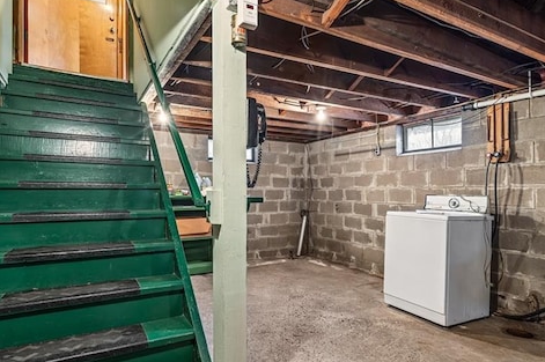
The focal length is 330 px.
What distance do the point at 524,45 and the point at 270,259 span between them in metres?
4.36

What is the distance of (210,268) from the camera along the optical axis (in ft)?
5.89

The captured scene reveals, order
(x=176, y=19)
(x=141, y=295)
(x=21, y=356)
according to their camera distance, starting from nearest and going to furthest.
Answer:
1. (x=21, y=356)
2. (x=141, y=295)
3. (x=176, y=19)

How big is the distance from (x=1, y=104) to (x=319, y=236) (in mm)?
4495

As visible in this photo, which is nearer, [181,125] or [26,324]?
[26,324]

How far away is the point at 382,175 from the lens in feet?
14.7

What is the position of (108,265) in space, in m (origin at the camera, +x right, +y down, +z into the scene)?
(-0.83, 0.43, 1.66)

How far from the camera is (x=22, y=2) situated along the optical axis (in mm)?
3422

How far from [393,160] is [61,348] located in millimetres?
4003

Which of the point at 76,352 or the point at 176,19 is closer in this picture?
the point at 76,352

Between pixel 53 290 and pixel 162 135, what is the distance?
3467 millimetres

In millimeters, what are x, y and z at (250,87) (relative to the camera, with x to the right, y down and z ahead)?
(-209, -904, 3161)

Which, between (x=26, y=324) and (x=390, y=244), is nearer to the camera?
(x=26, y=324)

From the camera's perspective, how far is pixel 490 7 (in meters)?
1.84

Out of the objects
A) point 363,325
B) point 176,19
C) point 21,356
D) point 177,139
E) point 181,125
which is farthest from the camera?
point 181,125

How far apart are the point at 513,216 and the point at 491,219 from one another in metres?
0.19

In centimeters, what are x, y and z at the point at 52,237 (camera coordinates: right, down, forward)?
(-114, 29, 171)

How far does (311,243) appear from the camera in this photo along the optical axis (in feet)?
18.9

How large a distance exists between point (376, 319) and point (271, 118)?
2603 millimetres

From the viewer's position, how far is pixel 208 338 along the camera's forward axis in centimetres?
255

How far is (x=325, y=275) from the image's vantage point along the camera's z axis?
448 centimetres

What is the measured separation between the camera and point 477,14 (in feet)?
6.04

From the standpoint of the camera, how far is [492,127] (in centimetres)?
317
